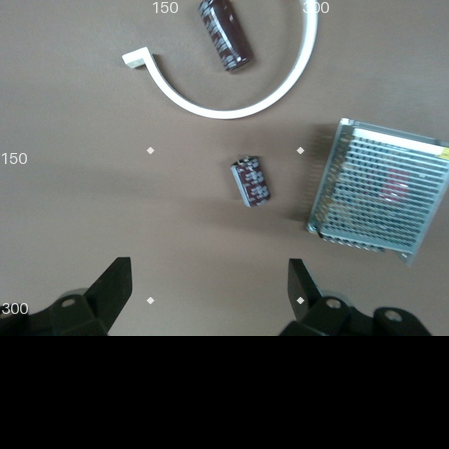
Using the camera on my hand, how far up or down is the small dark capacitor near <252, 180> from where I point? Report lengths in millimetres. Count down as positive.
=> -42
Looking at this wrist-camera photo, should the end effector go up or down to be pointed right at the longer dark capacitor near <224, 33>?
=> up
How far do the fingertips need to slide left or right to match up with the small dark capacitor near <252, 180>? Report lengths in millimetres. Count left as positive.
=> -36
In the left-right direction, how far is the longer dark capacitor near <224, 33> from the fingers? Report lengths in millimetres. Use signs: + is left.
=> -8
